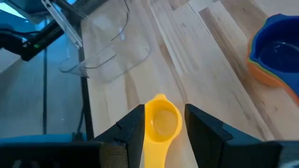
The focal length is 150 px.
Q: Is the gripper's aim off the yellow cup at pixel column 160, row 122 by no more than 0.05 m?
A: nope
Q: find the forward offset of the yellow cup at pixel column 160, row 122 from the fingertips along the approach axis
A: Something like 13.9 cm.
